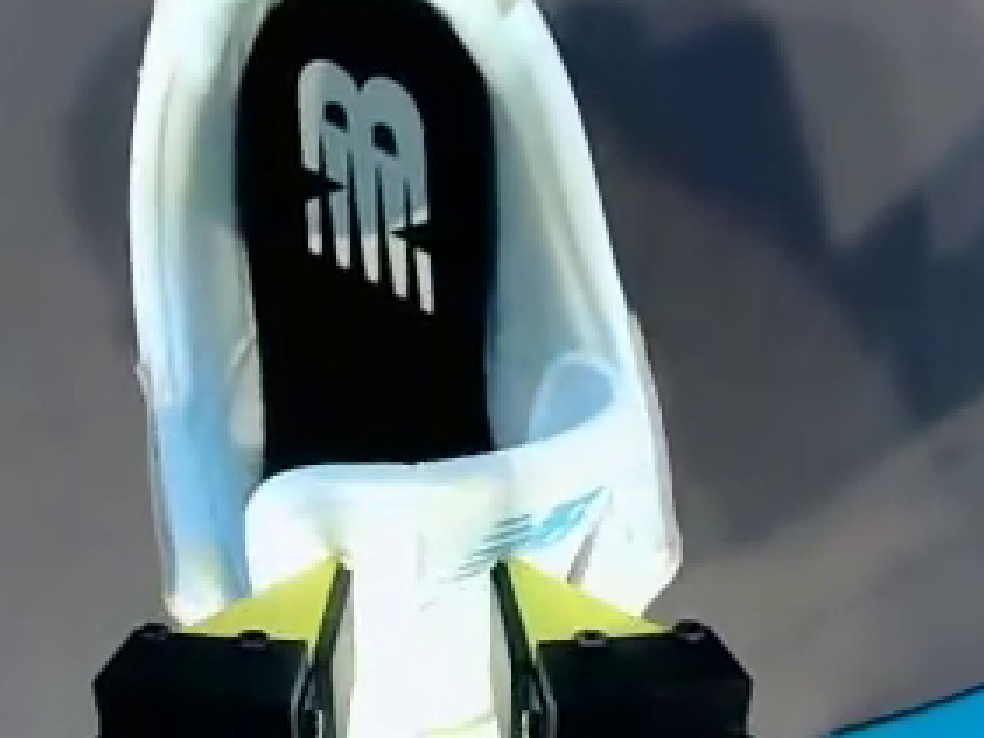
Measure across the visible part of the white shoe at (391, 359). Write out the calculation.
Real size ≈ 9.0 cm
Edges: (146, 387), (636, 332)
Size in pixels = √((636 − 146)² + (387 − 332)²) = 493 px
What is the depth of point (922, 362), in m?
0.223
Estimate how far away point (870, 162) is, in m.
0.211
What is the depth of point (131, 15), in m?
0.200
